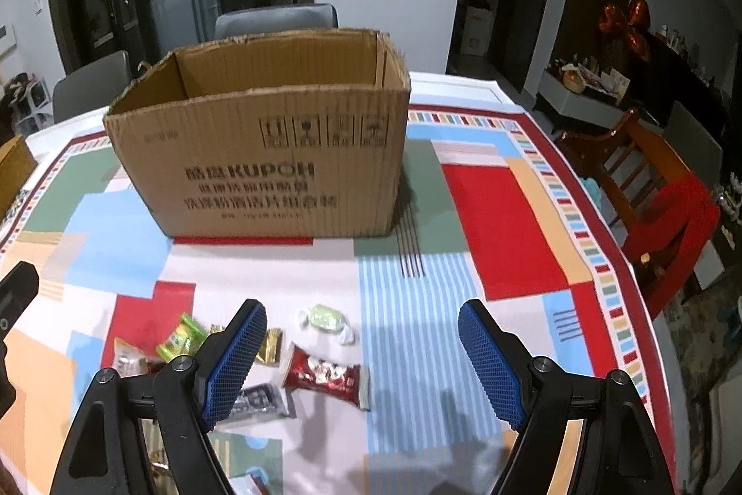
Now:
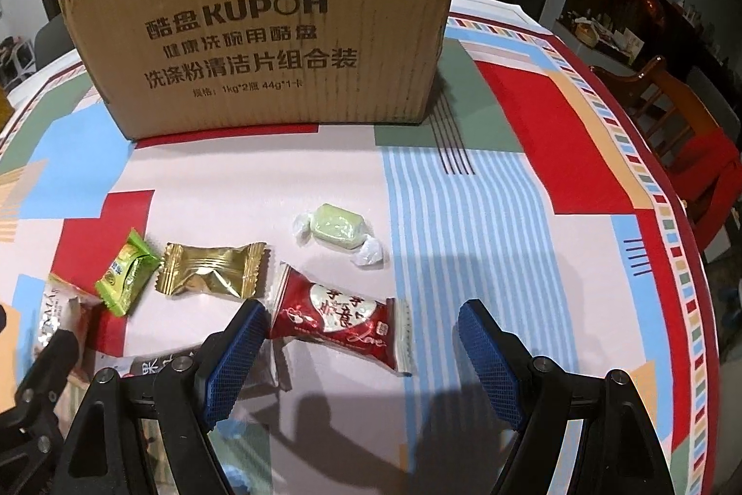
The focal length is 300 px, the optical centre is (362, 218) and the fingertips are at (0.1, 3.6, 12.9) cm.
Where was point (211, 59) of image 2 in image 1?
[235, 197]
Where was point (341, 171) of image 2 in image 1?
[328, 277]
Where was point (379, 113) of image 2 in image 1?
[356, 232]
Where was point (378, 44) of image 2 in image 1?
[351, 193]
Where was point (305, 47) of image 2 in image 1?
[301, 195]
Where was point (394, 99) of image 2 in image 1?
[365, 223]
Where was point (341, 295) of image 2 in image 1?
[327, 362]
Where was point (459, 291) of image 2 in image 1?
[406, 363]
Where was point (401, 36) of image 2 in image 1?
[366, 188]
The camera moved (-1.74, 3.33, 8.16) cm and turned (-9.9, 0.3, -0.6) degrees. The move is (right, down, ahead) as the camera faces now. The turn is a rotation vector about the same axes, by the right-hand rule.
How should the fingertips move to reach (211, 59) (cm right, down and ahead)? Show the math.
Match in image 1: (235, 197)
Lens distortion: too large to triangulate
Estimated depth ~ 13.6 cm
Right of the camera ~ -8.5 cm
Down from the camera ~ -9.0 cm
From the fingertips = (right, down, depth) - fingertips = (-8.5, -9.0, 13.6) - (0.1, 3.6, 12.9) = (-8.6, -12.6, 0.7) cm
Would the fingertips close on that exact spot? no
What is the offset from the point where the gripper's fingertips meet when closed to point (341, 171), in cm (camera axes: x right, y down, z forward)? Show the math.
Match in image 1: (328, 277)
Lens distortion: small
With the camera's turn undone = (328, 277) rotated by (9.9, -0.3, 0.6) degrees = (327, 224)
Disparity in y = 224 - 171 = 53 px
Pixels from centre = 224 - 218 = 6 px
Depth = (focal length * move down - pixels from centre * move ahead) / disparity = (300 * 3.33 - 6 * 8.16) / 53 = (999 - 48.96) / 53 = 950.04 / 53 = 17.9 cm
Right of the camera = (x - centre x) * depth / focal length = (341 - 362) * 17.9 / 300 = -1.3 cm
Down from the camera = (y - centre y) * depth / focal length = (171 - 218) * 17.9 / 300 = -2.8 cm
From the fingertips = (right, down, depth) - fingertips = (-1.3, -2.8, 17.9) - (0.1, 3.6, 12.9) = (-1.4, -6.4, 5.0) cm
Would the fingertips close on that exact spot? no
